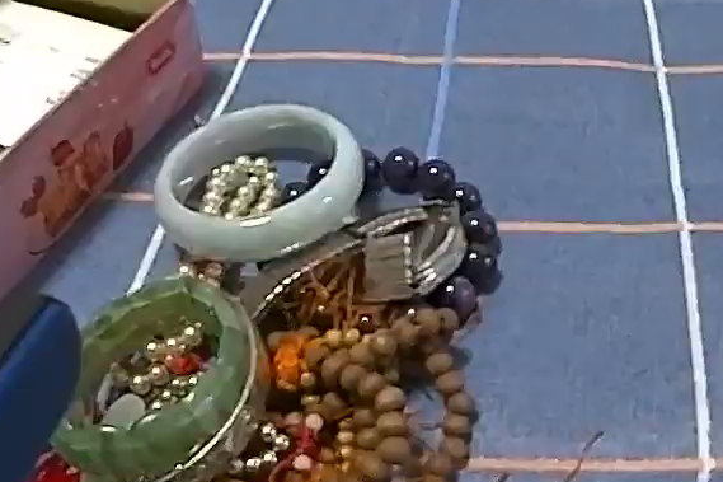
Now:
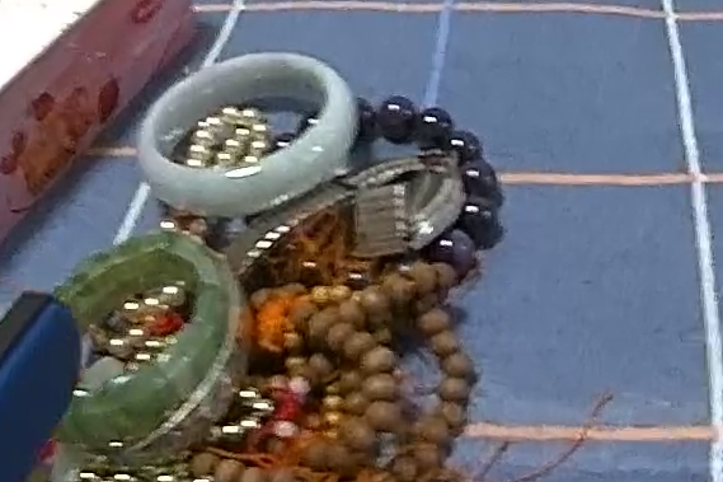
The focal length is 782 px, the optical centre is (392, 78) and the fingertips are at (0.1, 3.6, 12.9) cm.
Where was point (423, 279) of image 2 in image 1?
[429, 323]
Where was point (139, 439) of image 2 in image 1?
[164, 473]
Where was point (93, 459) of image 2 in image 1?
out of view
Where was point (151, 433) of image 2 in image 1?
[176, 466]
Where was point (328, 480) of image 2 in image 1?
out of view
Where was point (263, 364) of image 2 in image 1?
[280, 402]
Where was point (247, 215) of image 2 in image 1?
[259, 261]
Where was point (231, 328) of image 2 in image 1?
[251, 369]
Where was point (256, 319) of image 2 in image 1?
[273, 360]
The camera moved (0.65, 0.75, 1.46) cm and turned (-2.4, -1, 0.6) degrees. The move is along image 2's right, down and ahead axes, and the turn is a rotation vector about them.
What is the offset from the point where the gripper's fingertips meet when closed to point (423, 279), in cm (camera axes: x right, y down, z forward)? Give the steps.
In image 1: (429, 323)
Lens distortion: small
With the camera's turn undone = (429, 323) rotated by (2.4, 1, -0.6) degrees = (445, 287)
Disparity in x = 445 - 423 = 22 px
Pixels from centre = 445 - 392 = 53 px
Depth = (focal length · move right - pixels from centre · move ahead) / disparity = (782 · 0.65 - 53 · 1.46) / 22 = (508.3 - 77.38) / 22 = 430.92 / 22 = 19.6 cm
Right of the camera ≈ 0.8 cm
Down from the camera ≈ 5.2 cm
From the fingertips = (right, down, depth) - fingertips = (0.8, 5.2, 19.6) - (0.1, 3.6, 12.9) = (0.7, 1.6, 6.7) cm
Between the fingers? no
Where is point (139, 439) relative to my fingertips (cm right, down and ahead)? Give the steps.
In image 1: (164, 473)
Lens distortion: significant, but it mostly cancels in the depth
With the camera's turn undone = (164, 473) rotated by (2.4, 1, -0.6) degrees = (187, 433)
Disparity in x = 187 - 139 = 48 px
Pixels from centre = 187 - 392 = -205 px
Depth = (focal length · move right - pixels from centre · move ahead) / disparity = (782 · 0.65 - (-205) · 1.46) / 48 = (508.3 - (-299.3)) / 48 = 807.6 / 48 = 16.8 cm
Right of the camera ≈ -6.1 cm
Down from the camera ≈ 8.8 cm
From the fingertips = (right, down, depth) - fingertips = (-6.1, 8.8, 16.8) - (0.1, 3.6, 12.9) = (-6.2, 5.2, 3.9) cm
Between the fingers? no
